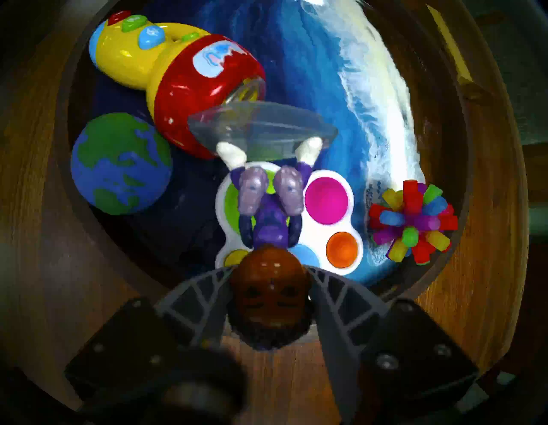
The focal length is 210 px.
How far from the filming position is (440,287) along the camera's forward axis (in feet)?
0.785

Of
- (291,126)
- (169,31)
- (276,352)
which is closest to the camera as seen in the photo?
(291,126)

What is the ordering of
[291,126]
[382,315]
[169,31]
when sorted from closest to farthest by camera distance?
[382,315], [291,126], [169,31]

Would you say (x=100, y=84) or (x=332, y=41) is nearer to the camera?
(x=100, y=84)

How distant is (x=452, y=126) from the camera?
0.223 m

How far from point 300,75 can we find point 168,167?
0.515 feet

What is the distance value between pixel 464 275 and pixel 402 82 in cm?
28.0

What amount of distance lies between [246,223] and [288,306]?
4.4cm

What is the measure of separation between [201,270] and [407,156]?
0.799 ft

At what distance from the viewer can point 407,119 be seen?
0.223m

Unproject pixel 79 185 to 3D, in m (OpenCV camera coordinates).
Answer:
(-0.108, -0.015, 0.102)

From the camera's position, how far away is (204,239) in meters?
0.169

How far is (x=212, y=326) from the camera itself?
0.234 feet

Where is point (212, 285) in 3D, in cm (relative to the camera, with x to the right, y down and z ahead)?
(-2.6, 3.4, 9.2)

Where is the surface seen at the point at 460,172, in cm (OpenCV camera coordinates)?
(22.2, -4.5, 20.9)

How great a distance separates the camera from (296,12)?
0.654 feet

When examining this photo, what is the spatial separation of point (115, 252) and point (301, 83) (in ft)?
0.698

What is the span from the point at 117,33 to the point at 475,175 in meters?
0.458

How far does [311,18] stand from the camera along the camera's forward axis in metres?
0.203

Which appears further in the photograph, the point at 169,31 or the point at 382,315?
the point at 169,31

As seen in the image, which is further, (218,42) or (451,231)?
(451,231)

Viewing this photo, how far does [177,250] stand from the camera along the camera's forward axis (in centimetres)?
16.4

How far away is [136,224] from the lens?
0.158m
